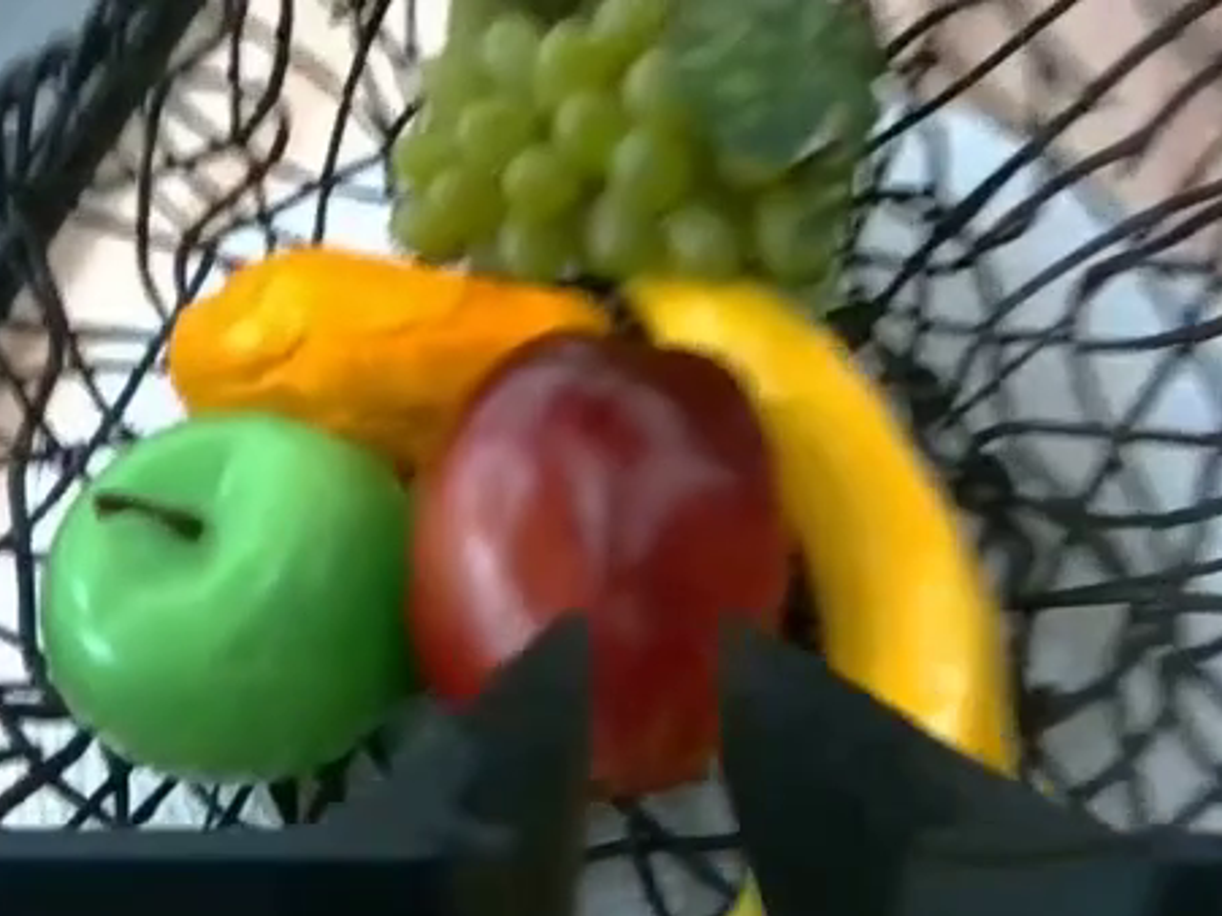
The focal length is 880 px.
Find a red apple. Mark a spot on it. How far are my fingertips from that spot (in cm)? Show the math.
Where the fingertips would meet: at (655, 649), depth ≈ 11.0 cm
Red apple: at (608, 543), depth ≈ 15.2 cm
Ahead = object depth - fingertip depth = 15.2 - 11.0 = 4.2 cm
Right of the fingertips ≈ -0.4 cm
Down from the fingertips ≈ -1.1 cm
Distance = sqrt(ahead^2 + right^2 + down^2) = sqrt(4.2^2 + (-0.4)^2 + (-1.1)^2) = 4.4 cm
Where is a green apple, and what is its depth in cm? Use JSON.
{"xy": [228, 611], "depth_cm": 16.7}
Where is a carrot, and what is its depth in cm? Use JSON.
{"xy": [364, 342], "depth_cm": 20.4}
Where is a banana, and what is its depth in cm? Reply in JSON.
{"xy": [865, 529], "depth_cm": 17.1}
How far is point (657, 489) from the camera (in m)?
0.156
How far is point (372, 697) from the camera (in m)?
0.184
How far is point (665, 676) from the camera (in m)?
0.152
